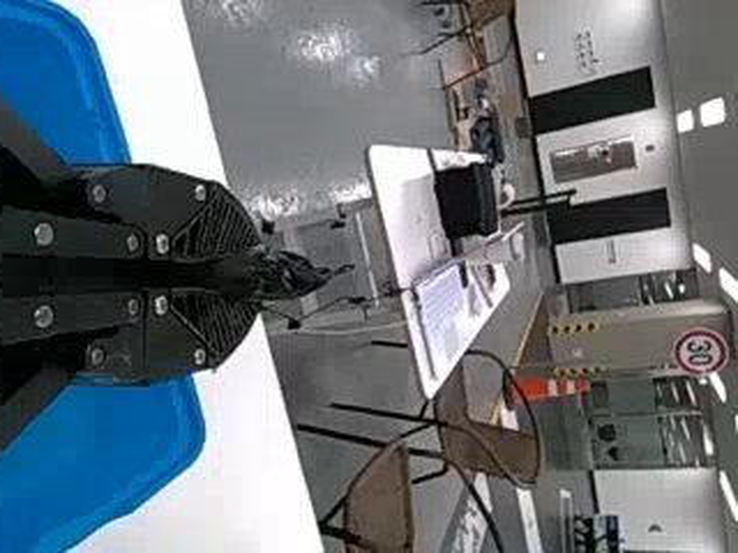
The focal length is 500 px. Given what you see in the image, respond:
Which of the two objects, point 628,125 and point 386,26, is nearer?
point 386,26

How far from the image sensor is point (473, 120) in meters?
4.862

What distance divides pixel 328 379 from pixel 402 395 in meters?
0.658

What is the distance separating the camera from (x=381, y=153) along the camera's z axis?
1155 millimetres

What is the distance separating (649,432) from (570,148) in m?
5.116

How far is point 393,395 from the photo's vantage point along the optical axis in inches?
101.50

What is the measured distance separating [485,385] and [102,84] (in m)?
4.304

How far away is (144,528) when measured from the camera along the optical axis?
1.422 ft

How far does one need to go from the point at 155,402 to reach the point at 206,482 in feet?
0.491

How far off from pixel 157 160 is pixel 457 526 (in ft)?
10.490

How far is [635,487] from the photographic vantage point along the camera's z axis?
8.422 metres

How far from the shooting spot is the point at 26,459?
36.0 centimetres

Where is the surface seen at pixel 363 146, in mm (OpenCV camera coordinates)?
(-25, -734, 2823)

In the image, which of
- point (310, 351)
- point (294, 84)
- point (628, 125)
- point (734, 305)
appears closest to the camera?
point (310, 351)

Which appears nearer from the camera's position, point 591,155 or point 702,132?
point 702,132

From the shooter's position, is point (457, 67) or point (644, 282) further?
point (644, 282)

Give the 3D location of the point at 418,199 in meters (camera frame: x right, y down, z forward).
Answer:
(0.135, -0.205, 1.319)

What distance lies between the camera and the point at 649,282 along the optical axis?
7877 millimetres

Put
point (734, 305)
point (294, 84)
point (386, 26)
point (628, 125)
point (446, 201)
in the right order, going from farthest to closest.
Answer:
point (628, 125) → point (734, 305) → point (386, 26) → point (294, 84) → point (446, 201)

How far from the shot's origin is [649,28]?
730.1 cm

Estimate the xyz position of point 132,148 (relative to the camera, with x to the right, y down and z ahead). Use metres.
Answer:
(-0.213, -0.117, 0.475)

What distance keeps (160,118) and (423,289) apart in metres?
0.778

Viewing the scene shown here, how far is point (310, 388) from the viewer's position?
2.024 metres
